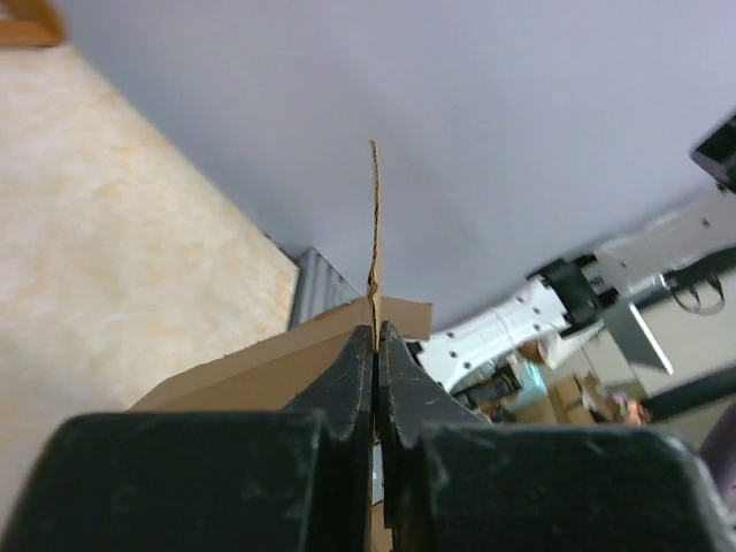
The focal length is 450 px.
Q1. What's the distance to point <84, 52> from the camera position? Roughly is fine.
A1. 0.51 m or so.

Q2. distance from camera to point <33, 378>? Roughly is fine.
A2. Somewhere near 0.30 m.

Q3. Is point <326, 54> more in the foreground than point <381, 332>? Yes or no?
A3. No

Q4. I'd like the distance from the camera to point <17, 412>. Roughly is fine.
A4. Its depth is about 0.28 m.

